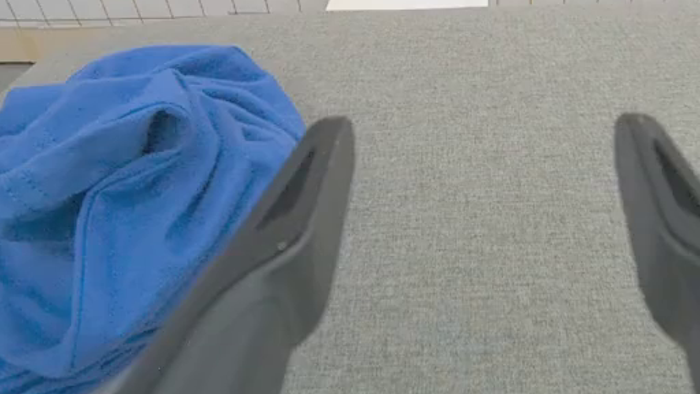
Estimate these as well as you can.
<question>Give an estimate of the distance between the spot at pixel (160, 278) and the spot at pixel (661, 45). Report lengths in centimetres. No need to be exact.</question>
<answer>28 cm</answer>
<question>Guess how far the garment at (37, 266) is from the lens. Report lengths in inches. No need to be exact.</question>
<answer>9 in</answer>
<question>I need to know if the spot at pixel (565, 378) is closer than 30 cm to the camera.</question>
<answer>yep</answer>
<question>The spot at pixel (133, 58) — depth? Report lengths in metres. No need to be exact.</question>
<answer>0.33 m</answer>
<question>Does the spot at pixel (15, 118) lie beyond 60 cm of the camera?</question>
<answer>nope</answer>
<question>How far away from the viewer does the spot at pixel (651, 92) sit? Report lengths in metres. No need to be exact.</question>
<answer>0.32 m</answer>
